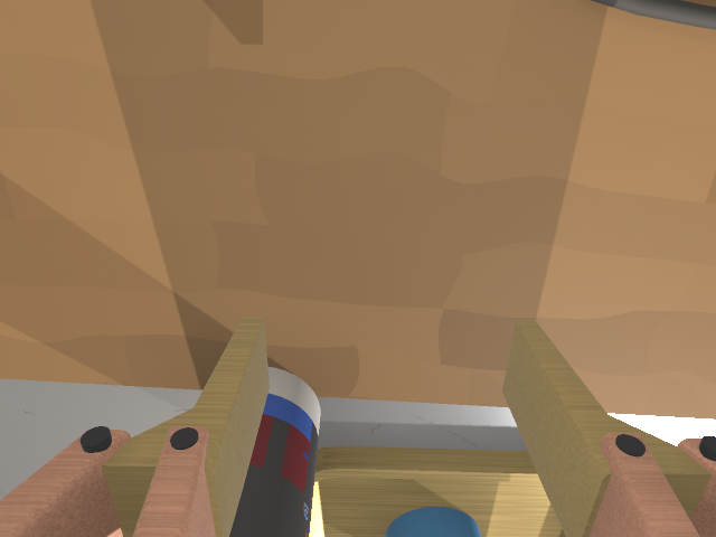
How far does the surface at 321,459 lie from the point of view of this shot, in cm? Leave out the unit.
20.8
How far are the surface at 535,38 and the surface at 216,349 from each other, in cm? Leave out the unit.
15.6
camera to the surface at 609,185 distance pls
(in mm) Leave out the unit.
152
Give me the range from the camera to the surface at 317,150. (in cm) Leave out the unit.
14.7
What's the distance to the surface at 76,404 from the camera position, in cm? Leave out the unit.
20.0
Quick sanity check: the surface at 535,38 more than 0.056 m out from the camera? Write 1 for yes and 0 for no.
1
